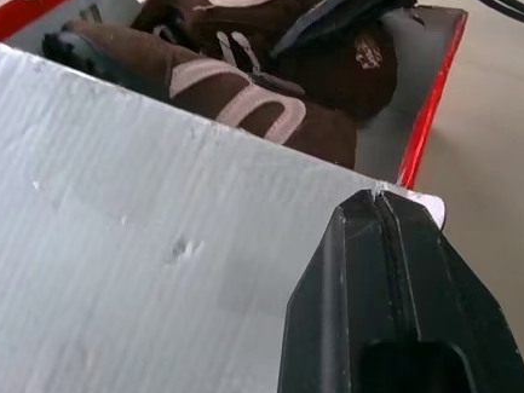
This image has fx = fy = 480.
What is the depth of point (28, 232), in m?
0.14
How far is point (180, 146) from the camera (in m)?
0.14
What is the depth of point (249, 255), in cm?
12.8
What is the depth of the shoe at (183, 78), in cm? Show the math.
Real size: about 12.9 cm
Opposite edges: (59, 32), (355, 142)
Apparent size = sqrt((355 - 59)^2 + (142 - 32)^2) = 316 px
Distance from the camera = focal length * real size / apparent size = 480 * 12.9 / 316 = 19.6 cm
